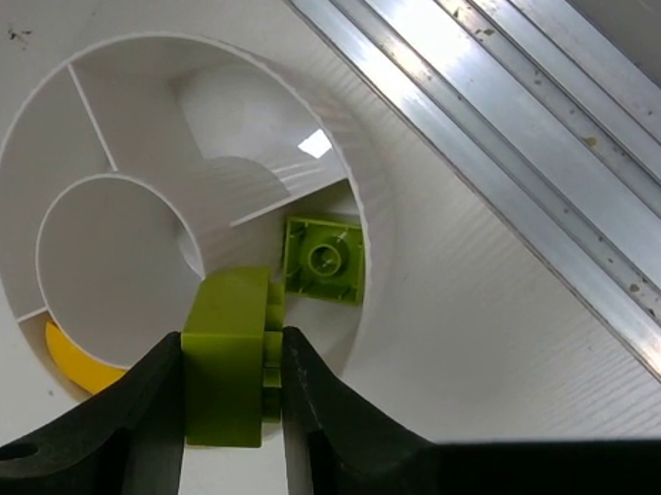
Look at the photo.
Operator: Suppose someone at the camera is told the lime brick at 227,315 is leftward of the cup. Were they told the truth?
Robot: no
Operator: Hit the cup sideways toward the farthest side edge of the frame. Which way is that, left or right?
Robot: right
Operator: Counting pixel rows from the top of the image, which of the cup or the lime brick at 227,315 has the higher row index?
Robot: the lime brick
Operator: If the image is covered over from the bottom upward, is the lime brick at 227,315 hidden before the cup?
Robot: yes
